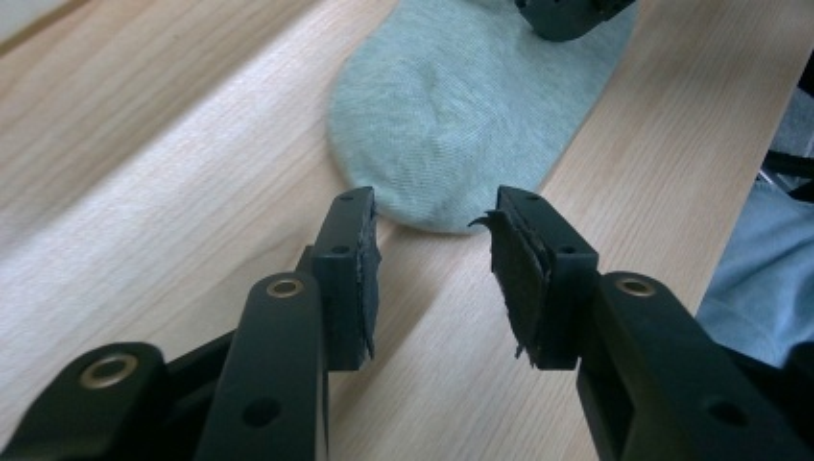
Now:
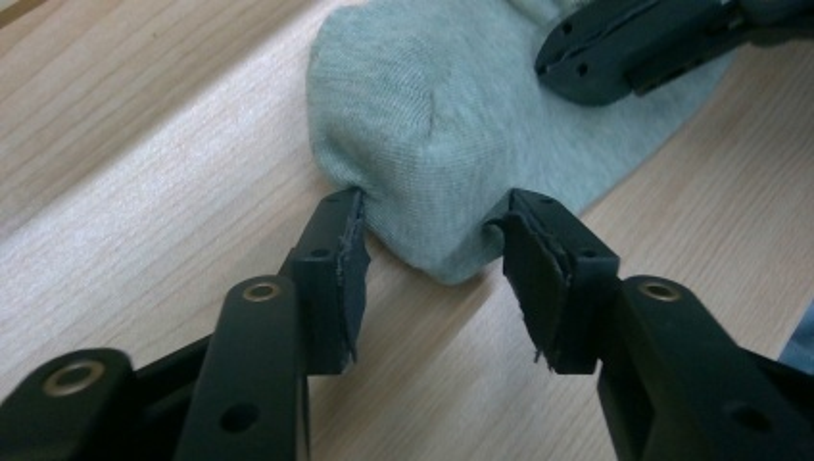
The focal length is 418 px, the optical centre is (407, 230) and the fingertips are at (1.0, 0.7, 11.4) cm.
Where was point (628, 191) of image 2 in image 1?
[582, 154]
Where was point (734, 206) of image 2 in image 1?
[664, 164]
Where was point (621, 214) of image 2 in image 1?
[578, 173]
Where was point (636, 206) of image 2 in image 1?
[589, 166]
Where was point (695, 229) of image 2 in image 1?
[637, 183]
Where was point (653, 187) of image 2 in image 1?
[601, 150]
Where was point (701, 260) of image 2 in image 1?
[644, 207]
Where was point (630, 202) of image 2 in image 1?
[584, 163]
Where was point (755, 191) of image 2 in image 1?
[679, 151]
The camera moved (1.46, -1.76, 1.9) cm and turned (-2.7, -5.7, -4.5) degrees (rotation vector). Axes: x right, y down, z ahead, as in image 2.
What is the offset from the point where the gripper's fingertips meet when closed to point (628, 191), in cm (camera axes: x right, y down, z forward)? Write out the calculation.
Match in image 1: (582, 154)
Lens distortion: small
Without the rotation = (582, 154) rotated by (2.7, 5.7, 4.5) degrees = (642, 146)
Shift in y = 146 - 191 = -45 px
Pixels from centre = 146 - 230 = -84 px
Depth = (focal length · move down - pixels from centre · move ahead) / shift = (418 · (-1.76) - (-84) · 1.9) / (-45) = (-735.68 - (-159.6)) / (-45) = -576.08 / (-45) = 12.8 cm
Right of the camera = (x - centre x) · depth / focal length = (628 - 407) · 12.8 / 418 = 6.8 cm
Down from the camera = (y - centre y) · depth / focal length = (191 - 230) · 12.8 / 418 = -1.2 cm
From the fingertips = (right, down, depth) - fingertips = (6.8, -1.2, 12.8) - (1.0, 0.7, 11.4) = (5.8, -1.9, 1.4) cm
Would the fingertips close on that exact spot? no
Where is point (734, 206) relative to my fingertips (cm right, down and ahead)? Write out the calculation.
Match in image 1: (664, 164)
Lens distortion: small
Without the rotation = (664, 164) rotated by (2.7, 5.7, 4.5) degrees = (733, 162)
Shift in y = 162 - 206 = -44 px
Pixels from centre = 162 - 230 = -68 px
Depth = (focal length · move down - pixels from centre · move ahead) / shift = (418 · (-1.76) - (-68) · 1.9) / (-44) = (-735.68 - (-129.2)) / (-44) = -606.48 / (-44) = 13.8 cm
Right of the camera = (x - centre x) · depth / focal length = (734 - 407) · 13.8 / 418 = 10.8 cm
Down from the camera = (y - centre y) · depth / focal length = (206 - 230) · 13.8 / 418 = -0.8 cm
From the fingertips = (right, down, depth) - fingertips = (10.8, -0.8, 13.8) - (1.0, 0.7, 11.4) = (9.8, -1.5, 2.4) cm
Would the fingertips close on that exact spot? no
